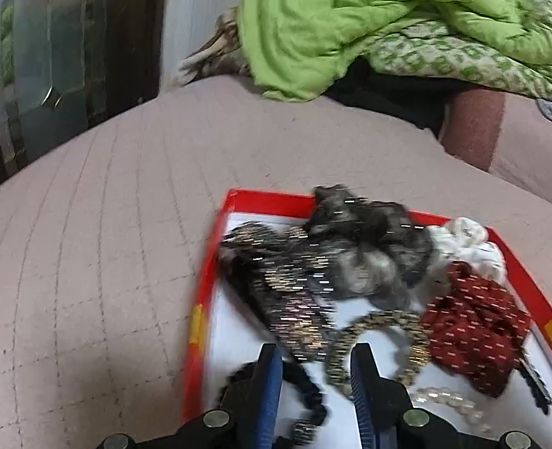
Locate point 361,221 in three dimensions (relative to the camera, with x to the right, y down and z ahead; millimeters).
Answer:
(57, -3, 222)

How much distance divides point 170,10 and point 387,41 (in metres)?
0.70

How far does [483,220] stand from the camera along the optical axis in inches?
14.65

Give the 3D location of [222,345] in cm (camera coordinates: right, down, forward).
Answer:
(-3.1, 6.6, 17.6)

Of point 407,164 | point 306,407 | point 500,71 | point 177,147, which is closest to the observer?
point 306,407

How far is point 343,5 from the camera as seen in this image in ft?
1.84

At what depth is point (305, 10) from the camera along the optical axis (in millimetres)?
558

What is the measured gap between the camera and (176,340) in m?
0.18

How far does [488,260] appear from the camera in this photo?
8.53 inches

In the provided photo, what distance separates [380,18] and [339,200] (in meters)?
0.55

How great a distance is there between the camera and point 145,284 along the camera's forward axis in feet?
0.70

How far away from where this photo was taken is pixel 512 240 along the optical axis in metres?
0.34

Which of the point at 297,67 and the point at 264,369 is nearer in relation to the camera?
the point at 264,369

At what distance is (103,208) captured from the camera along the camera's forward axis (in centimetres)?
28.5

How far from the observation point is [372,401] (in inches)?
3.14

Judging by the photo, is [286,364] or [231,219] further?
[231,219]

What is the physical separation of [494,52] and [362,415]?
712mm

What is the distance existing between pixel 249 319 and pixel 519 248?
34.0cm

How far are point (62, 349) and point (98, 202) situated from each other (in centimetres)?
16.4

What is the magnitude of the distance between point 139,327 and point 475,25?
74.9 centimetres

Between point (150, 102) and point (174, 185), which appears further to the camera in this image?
point (150, 102)

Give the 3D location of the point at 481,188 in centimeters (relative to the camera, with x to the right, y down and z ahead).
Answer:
(32.2, -6.7, 46.4)

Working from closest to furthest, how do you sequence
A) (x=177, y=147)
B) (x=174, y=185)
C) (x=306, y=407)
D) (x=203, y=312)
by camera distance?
1. (x=306, y=407)
2. (x=203, y=312)
3. (x=174, y=185)
4. (x=177, y=147)
